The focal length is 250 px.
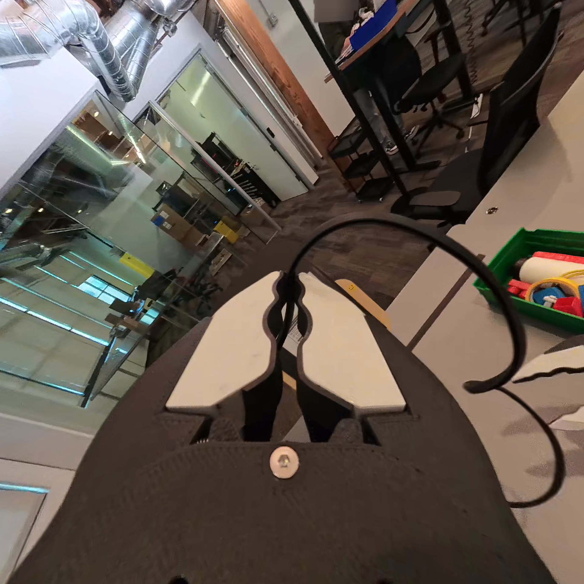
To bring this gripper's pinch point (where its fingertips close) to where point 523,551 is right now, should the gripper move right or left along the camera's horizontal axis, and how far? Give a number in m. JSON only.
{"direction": "right", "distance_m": 0.041}

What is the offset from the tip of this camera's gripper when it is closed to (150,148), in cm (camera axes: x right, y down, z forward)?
(-212.4, -213.9, 352.5)

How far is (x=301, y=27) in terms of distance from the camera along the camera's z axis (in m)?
4.078

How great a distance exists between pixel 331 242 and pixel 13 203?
3.940 meters

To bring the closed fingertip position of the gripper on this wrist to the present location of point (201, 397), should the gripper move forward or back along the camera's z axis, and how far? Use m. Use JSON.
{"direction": "back", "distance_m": 0.078}

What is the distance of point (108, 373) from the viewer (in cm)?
294.8

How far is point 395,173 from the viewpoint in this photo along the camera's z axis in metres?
2.041

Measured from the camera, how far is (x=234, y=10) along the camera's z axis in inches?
85.25

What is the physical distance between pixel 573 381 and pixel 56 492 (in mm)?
3816

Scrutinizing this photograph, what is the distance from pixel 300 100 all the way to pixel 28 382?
4.797m

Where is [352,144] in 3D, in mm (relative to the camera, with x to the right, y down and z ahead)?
(565, -1388, 2304)

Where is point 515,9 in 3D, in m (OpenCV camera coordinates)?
(2.812, -3.555, 3.088)

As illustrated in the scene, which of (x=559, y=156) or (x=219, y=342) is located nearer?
(x=219, y=342)

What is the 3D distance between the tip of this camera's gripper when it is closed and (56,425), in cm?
355.4

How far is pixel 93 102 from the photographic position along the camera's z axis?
2.107m

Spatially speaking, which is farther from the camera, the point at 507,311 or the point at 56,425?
the point at 56,425

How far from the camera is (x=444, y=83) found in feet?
7.029

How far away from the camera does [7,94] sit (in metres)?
1.765

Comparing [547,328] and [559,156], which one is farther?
[559,156]

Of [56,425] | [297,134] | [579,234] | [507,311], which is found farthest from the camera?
[297,134]

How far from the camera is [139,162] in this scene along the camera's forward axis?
12.940 ft

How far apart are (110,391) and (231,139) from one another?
4.639m

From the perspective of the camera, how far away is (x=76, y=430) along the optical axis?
103.59 inches

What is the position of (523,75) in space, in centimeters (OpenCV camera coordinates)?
(82.2, -77.1, 87.1)

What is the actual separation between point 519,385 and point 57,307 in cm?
657.9

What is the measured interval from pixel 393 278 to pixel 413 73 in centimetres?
216.5

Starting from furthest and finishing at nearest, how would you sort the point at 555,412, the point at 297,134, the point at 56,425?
the point at 297,134 → the point at 56,425 → the point at 555,412
